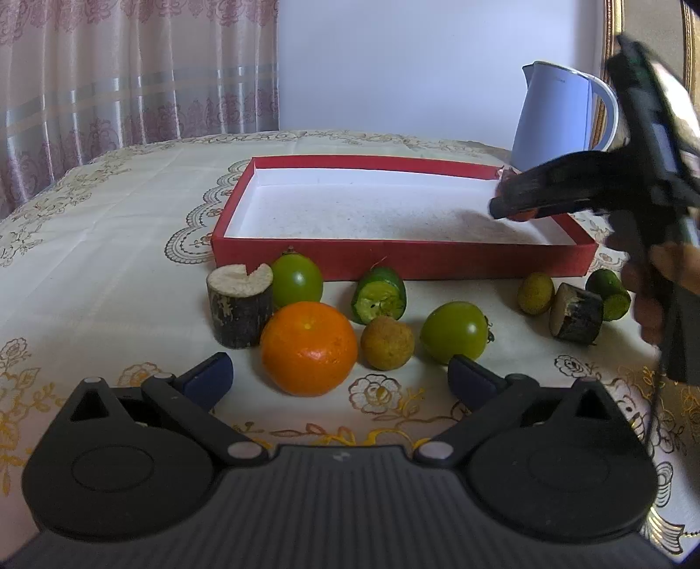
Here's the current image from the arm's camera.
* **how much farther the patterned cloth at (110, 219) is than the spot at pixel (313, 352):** 154 millimetres.
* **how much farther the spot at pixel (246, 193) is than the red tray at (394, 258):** 85 millimetres.
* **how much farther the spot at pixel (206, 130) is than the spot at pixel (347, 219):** 628 millimetres.
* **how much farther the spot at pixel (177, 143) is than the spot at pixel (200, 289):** 337 millimetres.
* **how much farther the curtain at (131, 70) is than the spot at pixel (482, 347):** 478 millimetres.
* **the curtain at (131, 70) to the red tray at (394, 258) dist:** 934 millimetres.
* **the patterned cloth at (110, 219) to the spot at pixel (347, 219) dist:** 254 millimetres.
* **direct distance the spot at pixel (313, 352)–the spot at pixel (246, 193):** 208 millimetres.
